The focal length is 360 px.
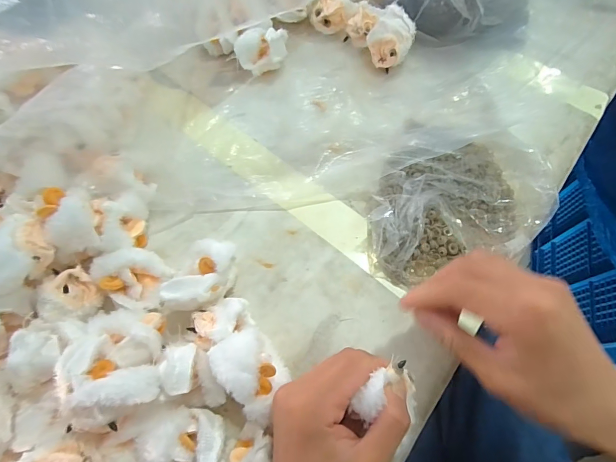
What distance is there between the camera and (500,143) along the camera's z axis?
0.38m

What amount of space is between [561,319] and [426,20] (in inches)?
15.27

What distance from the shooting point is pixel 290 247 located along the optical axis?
0.35 m

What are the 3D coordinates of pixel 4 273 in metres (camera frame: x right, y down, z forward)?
(-0.211, 0.029, 0.267)

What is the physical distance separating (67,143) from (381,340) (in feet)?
1.08

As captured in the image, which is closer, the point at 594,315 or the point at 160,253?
the point at 160,253

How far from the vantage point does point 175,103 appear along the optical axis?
422 millimetres

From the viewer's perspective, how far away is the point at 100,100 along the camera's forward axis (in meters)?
0.35

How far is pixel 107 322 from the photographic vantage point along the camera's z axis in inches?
11.34

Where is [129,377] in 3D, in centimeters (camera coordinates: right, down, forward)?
(-11.4, 9.4, 23.9)

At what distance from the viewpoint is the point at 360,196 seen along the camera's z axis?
0.36 metres

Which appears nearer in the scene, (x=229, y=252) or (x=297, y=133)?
(x=229, y=252)

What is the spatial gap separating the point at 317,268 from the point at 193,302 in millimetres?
111

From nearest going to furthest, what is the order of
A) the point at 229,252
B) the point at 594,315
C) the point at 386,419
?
1. the point at 386,419
2. the point at 229,252
3. the point at 594,315

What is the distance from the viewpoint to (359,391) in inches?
8.84

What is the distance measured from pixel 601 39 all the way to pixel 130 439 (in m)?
0.66

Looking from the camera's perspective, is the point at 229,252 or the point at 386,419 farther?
the point at 229,252

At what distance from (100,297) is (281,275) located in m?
0.15

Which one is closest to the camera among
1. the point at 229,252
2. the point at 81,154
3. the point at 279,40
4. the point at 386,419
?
the point at 386,419

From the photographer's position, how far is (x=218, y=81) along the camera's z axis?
0.44m

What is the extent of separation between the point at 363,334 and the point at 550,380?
149 millimetres

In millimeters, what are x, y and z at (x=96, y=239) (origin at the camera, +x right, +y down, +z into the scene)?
(-174, 7, 311)

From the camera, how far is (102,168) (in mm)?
333
